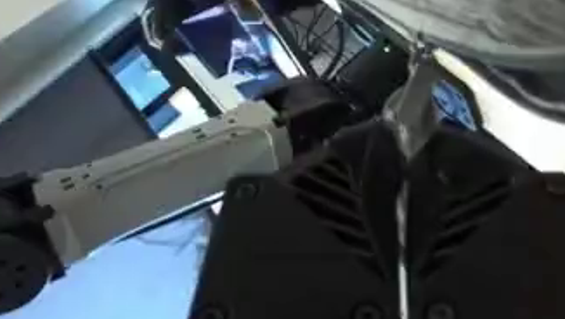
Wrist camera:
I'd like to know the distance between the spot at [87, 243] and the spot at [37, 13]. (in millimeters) Around 207 millimeters, point to point.
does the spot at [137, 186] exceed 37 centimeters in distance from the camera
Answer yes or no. Yes.
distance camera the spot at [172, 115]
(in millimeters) Around 3258 millimeters.
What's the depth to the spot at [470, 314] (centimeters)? Approximately 10.8 centimeters.
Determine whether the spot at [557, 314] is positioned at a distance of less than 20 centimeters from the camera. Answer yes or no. Yes.
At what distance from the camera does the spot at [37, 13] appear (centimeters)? The spot at [37, 13] sits about 37.7 centimeters away.
